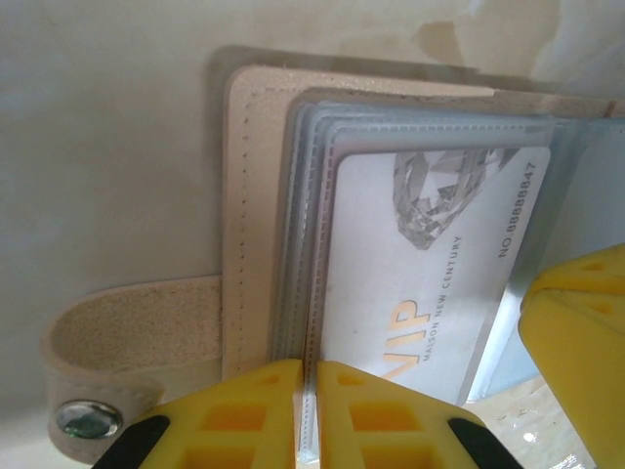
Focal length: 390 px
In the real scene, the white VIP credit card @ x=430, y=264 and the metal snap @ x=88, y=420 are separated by 8 centimetres, point to point.
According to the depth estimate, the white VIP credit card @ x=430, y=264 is 9 centimetres from the camera.
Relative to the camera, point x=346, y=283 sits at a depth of 8 centimetres.
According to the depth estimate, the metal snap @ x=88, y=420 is 6 centimetres from the camera.
